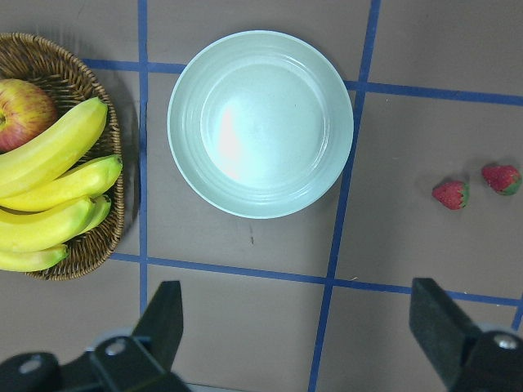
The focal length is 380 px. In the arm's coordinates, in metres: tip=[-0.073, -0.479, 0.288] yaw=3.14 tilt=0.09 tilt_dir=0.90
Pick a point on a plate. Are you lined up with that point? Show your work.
Plate: pixel (260, 124)
Spot straight below the gripper: (297, 160)
Error right in the picture ~ -0.041 m
Error up in the picture ~ 0.040 m
Picture right, in the arm's axes = (cos(yaw), sin(yaw)) = (cos(3.14), sin(3.14)) = (-1.000, 0.002)
Picture up, in the arm's axes = (-sin(yaw), cos(yaw)) = (-0.002, -1.000)
Move = error right * picture right + error up * picture up = -0.041 * (-1.000, 0.002) + 0.040 * (-0.002, -1.000) = (0.041, -0.040) m
Target = tip + move = (-0.073, -0.479) + (0.041, -0.040) = (-0.032, -0.519) m
Length of the move = sqrt(0.041**2 + (-0.040)**2) = 0.057 m
Lined up (within 0.02 m)? 0.057 >= 0.02, so no
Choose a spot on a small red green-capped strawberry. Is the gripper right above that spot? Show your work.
Small red green-capped strawberry: pixel (503, 179)
Spot straight below the gripper: (297, 160)
Error right in the picture ~ 0.216 m
Error up in the picture ~ -0.018 m
Picture right, in the arm's axes = (cos(yaw), sin(yaw)) = (cos(3.14), sin(3.14)) = (-1.000, 0.002)
Picture up, in the arm's axes = (-sin(yaw), cos(yaw)) = (-0.002, -1.000)
Move = error right * picture right + error up * picture up = 0.216 * (-1.000, 0.002) + (-0.018) * (-0.002, -1.000) = (-0.216, 0.018) m
Target = tip + move = (-0.073, -0.479) + (-0.216, 0.018) = (-0.289, -0.461) m
Length of the move = sqrt((-0.216)**2 + 0.018**2) = 0.217 m
Lined up (within 0.02 m)? 0.217 >= 0.02, so no
